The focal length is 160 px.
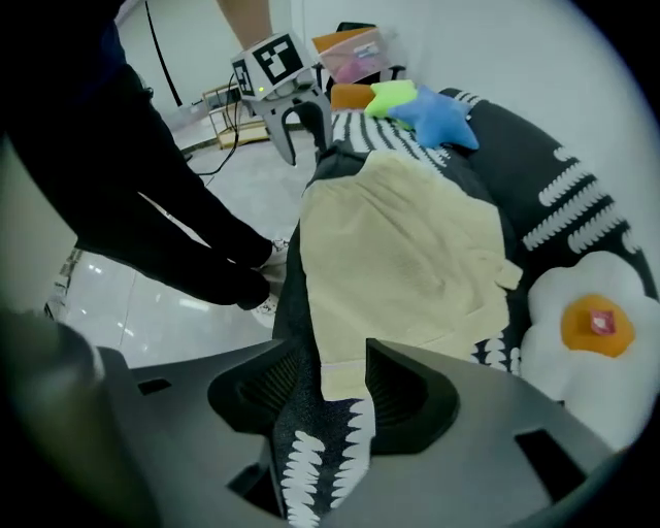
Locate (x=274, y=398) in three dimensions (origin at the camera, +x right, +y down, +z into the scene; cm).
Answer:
(-3.0, 7.0, 6.4)

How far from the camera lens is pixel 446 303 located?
168 mm

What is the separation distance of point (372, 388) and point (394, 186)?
0.323 m

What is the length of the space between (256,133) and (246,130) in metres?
0.108

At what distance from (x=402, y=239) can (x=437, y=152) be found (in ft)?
1.672

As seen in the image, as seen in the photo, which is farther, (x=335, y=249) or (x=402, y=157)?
(x=402, y=157)

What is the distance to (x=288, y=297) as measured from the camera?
21.2 cm

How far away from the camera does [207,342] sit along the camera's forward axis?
1.590ft

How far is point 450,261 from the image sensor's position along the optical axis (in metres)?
0.193

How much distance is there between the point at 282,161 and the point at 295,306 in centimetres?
125.3

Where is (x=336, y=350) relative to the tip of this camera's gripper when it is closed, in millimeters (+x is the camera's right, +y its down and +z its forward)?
(12, 42, 54)

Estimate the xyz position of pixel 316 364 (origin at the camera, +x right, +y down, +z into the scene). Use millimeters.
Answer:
(-18, 112, 157)

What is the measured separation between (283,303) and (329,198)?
0.202 metres

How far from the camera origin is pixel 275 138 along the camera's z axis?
19.5cm

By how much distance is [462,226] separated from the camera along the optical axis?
0.233 metres

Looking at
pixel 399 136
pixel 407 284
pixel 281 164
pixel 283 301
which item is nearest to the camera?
pixel 407 284

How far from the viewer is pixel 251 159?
3.598 ft

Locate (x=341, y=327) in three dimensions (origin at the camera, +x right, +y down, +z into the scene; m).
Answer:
(0.011, 0.073, 0.172)

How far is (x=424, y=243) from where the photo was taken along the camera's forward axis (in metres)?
0.211

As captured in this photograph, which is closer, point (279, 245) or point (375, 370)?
point (375, 370)

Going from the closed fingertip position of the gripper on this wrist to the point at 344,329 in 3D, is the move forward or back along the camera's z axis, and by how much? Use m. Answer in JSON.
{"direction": "forward", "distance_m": 0.064}

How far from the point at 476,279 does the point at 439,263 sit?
0.063 m

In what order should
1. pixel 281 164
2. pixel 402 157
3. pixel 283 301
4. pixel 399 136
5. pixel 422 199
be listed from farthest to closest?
pixel 281 164 > pixel 399 136 > pixel 402 157 > pixel 422 199 > pixel 283 301

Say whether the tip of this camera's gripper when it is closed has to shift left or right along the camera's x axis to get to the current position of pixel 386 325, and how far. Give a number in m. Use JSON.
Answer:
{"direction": "right", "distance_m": 0.069}

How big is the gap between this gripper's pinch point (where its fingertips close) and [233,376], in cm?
7.0

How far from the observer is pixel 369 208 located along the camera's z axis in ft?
0.828

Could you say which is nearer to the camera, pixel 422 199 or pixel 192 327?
pixel 422 199
